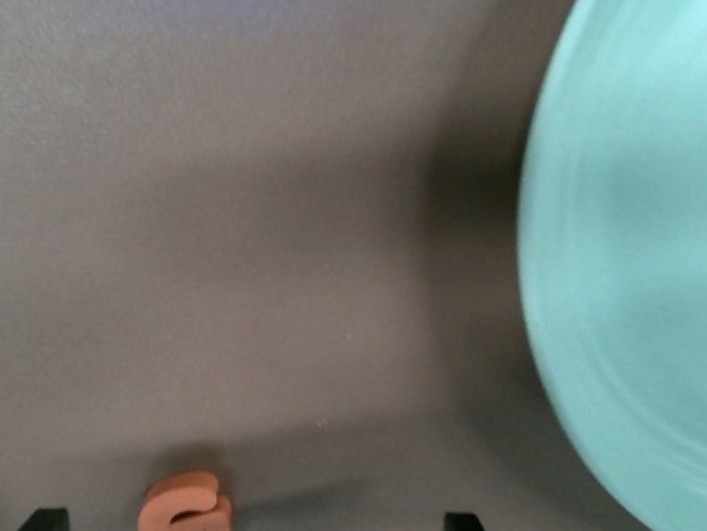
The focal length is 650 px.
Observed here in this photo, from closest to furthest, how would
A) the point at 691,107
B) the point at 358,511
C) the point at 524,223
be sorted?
1. the point at 524,223
2. the point at 691,107
3. the point at 358,511

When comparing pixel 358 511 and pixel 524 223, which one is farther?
pixel 358 511

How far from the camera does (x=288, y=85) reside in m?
0.154

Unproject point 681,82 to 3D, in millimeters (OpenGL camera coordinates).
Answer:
(75, 42, -155)

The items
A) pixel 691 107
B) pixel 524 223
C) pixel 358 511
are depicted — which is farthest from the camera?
pixel 358 511

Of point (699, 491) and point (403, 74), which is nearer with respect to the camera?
point (403, 74)

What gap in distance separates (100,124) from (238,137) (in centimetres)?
3.3

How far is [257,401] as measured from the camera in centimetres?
17.2

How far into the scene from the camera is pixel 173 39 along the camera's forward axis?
0.149 meters

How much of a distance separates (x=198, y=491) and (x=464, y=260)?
0.094m

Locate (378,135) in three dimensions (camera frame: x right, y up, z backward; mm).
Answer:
(6, 31, -158)

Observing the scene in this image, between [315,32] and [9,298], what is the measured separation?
10.1 centimetres

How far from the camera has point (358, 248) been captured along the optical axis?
0.164 m

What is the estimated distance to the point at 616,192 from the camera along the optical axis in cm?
15.8

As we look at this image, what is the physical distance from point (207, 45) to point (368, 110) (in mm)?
41

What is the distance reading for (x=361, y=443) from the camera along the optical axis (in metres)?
0.177

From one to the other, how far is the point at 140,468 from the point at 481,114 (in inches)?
5.12

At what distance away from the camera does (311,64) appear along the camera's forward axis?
0.502 feet

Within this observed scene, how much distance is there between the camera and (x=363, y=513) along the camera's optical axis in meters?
0.183

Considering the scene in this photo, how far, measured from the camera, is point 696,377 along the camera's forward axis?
17.4 cm

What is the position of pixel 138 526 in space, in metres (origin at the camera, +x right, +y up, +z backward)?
(-0.059, -0.072, -0.170)

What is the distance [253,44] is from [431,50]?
0.137ft

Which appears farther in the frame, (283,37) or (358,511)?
(358,511)
